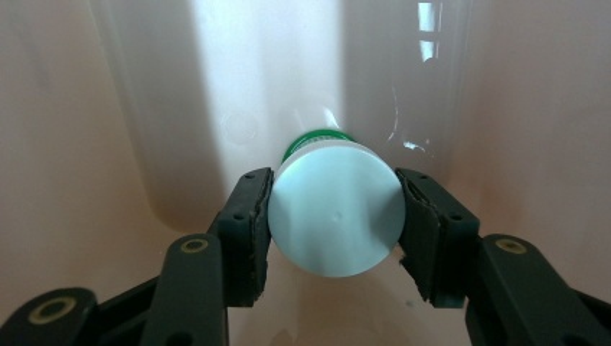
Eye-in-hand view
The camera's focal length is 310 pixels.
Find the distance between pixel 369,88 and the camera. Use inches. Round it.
5 in
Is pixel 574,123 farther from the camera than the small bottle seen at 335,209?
yes
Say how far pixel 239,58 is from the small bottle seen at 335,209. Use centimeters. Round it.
8 cm
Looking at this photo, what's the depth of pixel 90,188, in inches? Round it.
5 in
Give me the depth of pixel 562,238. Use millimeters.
171 mm
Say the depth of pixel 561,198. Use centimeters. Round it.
16 cm
